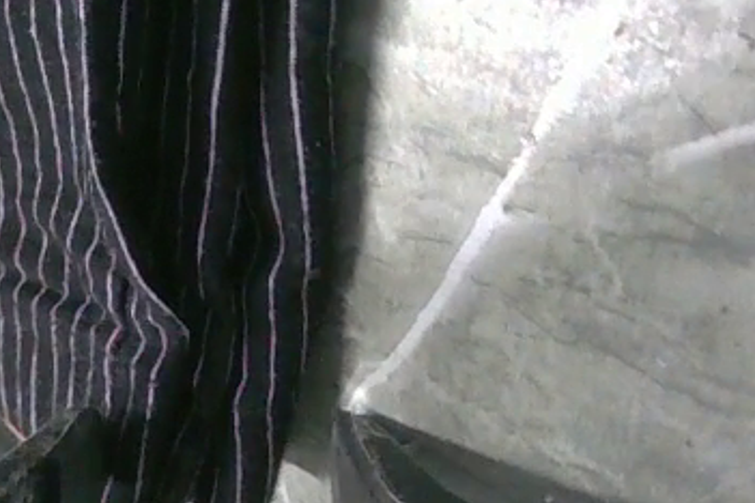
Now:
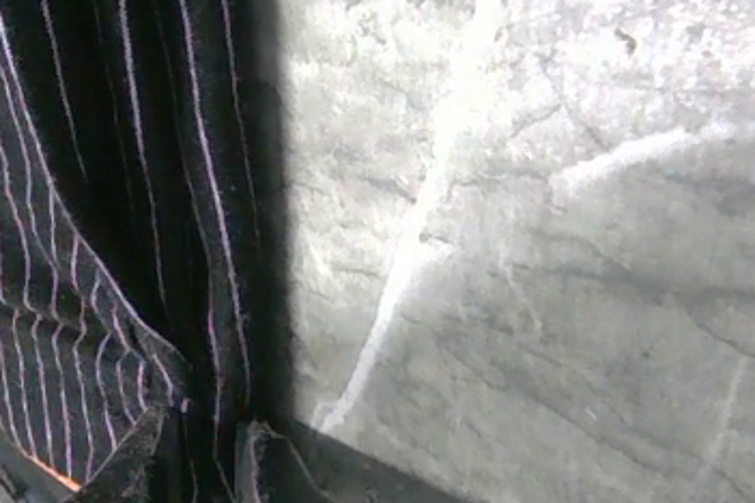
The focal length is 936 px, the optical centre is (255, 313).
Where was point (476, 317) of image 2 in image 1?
[553, 279]
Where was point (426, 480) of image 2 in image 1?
[473, 431]
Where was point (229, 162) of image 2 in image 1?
[312, 135]
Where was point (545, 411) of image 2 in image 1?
[613, 362]
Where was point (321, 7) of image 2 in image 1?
out of view
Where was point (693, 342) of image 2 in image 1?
out of view
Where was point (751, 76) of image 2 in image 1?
out of view
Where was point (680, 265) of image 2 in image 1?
out of view
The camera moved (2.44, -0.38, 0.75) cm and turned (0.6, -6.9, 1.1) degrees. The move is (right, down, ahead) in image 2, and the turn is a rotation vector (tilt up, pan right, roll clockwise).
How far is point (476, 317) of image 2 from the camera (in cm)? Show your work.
Match in image 1: (553, 279)
Lens distortion: small
Without the rotation = (553, 279) rotated by (-0.6, 6.9, -1.1) degrees = (682, 280)
Shift in x = 682 - 476 = 206 px
Pixels from centre = 682 - 255 = 427 px
Depth = (focal length * move right - pixels from centre * move ahead) / shift = (936 * 2.44 - 427 * 0.75) / 206 = (2283.84 - 320.25) / 206 = 1963.59 / 206 = 9.5 cm
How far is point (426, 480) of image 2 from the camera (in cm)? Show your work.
Match in image 1: (473, 431)
Lens distortion: small
Without the rotation = (473, 431) rotated by (-0.6, 6.9, -1.1) degrees = (599, 440)
Shift in x = 599 - 426 = 173 px
Pixels from centre = 599 - 255 = 344 px
Depth = (focal length * move right - pixels from centre * move ahead) / shift = (936 * 2.44 - 344 * 0.75) / 173 = (2283.84 - 258) / 173 = 2025.84 / 173 = 11.7 cm
